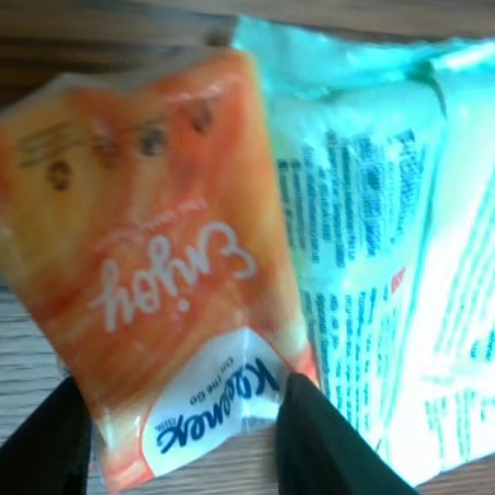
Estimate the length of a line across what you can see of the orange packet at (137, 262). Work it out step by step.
Actual size ≈ 4.4 cm
Endpoints: (32, 316), (278, 191)
Size in pixels = √((278 - 32)² + (316 - 191)²) = 276 px
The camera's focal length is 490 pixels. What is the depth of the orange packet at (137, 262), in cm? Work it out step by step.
Depth = focal length × actual size / size in pixels = 490 × 4.4 / 276 = 7.8 cm
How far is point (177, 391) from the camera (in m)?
0.085
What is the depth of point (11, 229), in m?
0.073
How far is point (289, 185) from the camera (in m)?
0.091
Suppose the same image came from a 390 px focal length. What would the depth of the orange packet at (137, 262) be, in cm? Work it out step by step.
Depth = focal length × actual size / size in pixels = 390 × 4.4 / 276 = 6.2 cm
